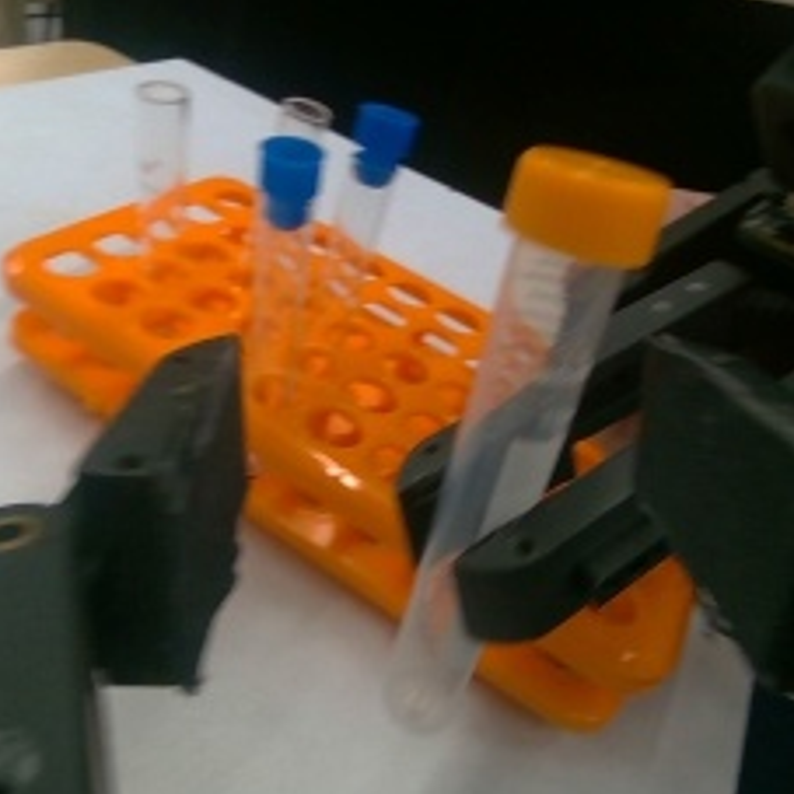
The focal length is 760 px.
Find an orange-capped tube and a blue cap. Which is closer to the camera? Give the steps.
Orange-capped tube: at (585, 201), depth ≈ 9.6 cm
Blue cap: at (292, 155), depth ≈ 18.4 cm
Compare the depths: 9.6 < 18.4
Closer: orange-capped tube
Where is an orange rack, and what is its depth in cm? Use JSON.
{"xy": [124, 302], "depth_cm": 26.5}
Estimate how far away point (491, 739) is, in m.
0.22
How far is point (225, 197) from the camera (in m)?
0.33
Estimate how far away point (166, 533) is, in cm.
7.5
